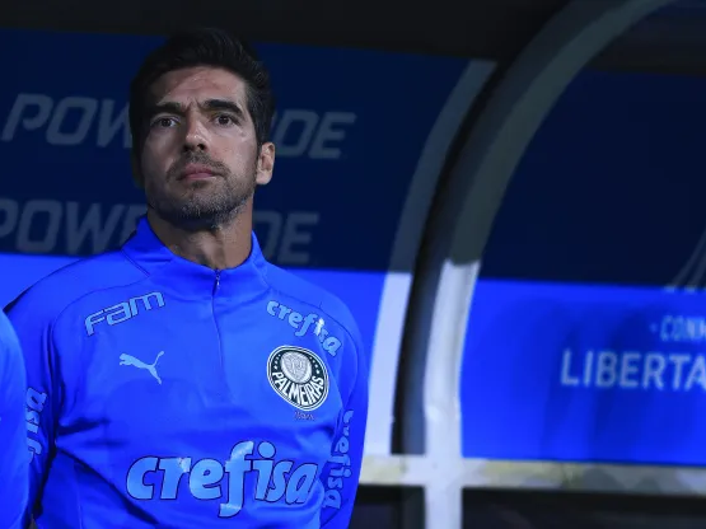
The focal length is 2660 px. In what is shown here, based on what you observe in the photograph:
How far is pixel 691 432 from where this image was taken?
23.9 ft

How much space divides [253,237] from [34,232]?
52 cm

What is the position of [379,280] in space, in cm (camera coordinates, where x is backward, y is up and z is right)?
(-688, -4, 7)

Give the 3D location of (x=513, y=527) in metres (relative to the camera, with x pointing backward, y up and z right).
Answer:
(-7.11, -0.70, 0.43)

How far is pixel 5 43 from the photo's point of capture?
20.6 ft

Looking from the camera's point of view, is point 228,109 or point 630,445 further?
point 630,445

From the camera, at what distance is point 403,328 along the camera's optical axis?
6924mm

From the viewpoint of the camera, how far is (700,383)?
7.32 metres

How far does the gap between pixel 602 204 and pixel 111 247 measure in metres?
1.52

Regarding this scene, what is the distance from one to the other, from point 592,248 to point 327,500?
1222 mm

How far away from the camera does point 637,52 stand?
23.4 feet

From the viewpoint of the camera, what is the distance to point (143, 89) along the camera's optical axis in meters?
6.29

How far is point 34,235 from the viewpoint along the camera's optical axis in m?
6.38

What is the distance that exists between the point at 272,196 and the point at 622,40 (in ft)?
3.63

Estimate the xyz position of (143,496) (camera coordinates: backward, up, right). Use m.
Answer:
(-5.86, -0.51, -0.46)

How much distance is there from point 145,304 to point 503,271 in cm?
136

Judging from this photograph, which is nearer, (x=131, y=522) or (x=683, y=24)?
(x=131, y=522)

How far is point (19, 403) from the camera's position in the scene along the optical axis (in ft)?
19.2

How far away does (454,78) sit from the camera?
690cm

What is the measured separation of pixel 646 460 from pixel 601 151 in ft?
2.77
